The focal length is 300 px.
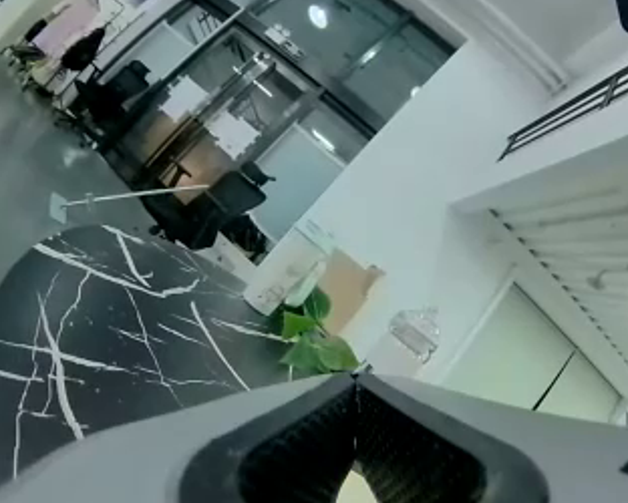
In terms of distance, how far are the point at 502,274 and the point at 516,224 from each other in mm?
624

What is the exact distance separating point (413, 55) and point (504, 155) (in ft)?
6.134

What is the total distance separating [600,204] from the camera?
1.766m

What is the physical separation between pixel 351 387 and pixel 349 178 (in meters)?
3.225

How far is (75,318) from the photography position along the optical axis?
182 mm

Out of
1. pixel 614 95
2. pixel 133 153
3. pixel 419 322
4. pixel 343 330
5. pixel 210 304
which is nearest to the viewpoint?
pixel 210 304

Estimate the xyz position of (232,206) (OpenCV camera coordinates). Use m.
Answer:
(-0.622, -0.339, 2.280)

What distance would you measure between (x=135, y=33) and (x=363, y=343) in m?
4.821

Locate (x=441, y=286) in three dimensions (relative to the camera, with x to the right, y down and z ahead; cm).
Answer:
(140.6, 40.7, 317.8)

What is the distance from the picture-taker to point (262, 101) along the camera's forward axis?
3521 millimetres

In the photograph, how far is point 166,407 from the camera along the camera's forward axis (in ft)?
0.595

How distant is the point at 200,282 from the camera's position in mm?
455

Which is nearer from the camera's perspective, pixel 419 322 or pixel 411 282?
pixel 419 322

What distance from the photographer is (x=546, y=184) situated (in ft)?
6.213

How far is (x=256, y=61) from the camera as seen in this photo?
3.506 m

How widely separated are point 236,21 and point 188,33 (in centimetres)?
69.8

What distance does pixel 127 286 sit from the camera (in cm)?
27.5

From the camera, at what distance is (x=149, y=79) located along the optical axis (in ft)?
11.285

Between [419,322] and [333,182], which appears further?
[333,182]

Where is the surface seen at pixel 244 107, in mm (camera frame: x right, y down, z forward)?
(-890, -1764, 3513)

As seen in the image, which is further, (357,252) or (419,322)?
(357,252)

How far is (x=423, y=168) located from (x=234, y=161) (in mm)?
2209

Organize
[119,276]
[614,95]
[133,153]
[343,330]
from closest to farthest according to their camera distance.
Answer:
[119,276], [614,95], [343,330], [133,153]
